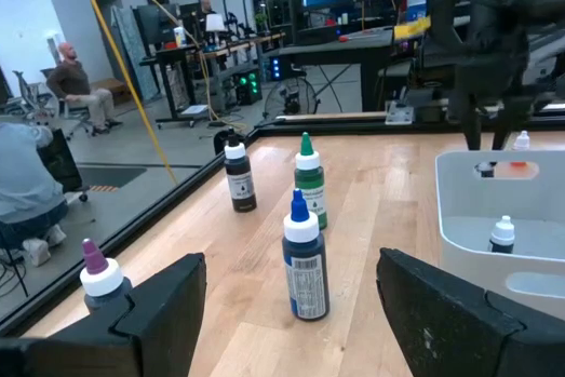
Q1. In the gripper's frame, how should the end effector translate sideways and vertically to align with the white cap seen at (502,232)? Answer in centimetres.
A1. right: 20.9 centimetres and down: 7.9 centimetres

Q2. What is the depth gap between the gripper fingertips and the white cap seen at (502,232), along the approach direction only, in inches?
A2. 7.3 inches

